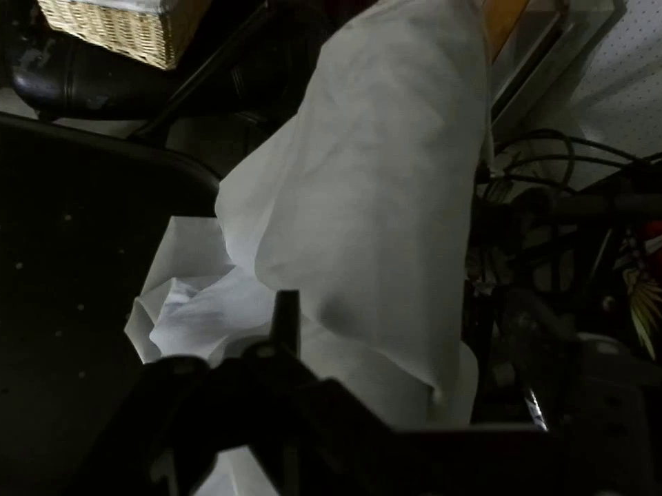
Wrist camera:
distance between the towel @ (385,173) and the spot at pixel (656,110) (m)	1.179
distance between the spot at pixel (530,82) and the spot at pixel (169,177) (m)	1.088
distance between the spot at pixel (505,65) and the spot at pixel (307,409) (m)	1.314
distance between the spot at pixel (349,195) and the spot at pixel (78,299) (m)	0.419
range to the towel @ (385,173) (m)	0.186
